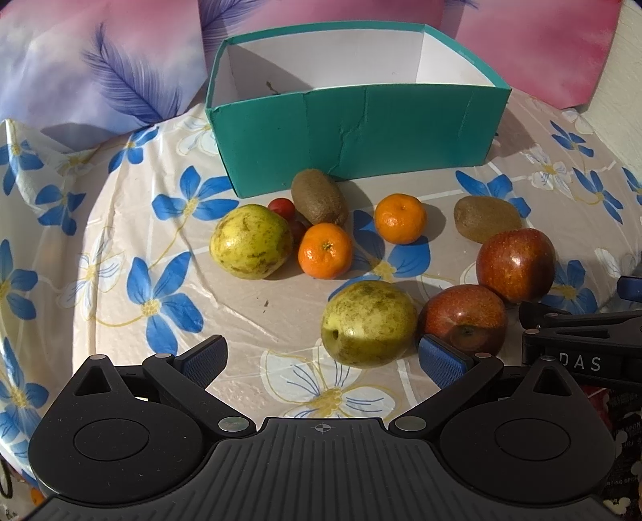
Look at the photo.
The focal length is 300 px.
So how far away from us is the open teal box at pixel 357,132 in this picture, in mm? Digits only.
236
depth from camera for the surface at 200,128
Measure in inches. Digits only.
14.1
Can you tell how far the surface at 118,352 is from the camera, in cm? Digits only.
21.8
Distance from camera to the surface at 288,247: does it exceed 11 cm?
Yes.
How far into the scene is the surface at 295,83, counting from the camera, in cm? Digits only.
37.4
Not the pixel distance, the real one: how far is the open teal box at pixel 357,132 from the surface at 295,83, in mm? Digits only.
213
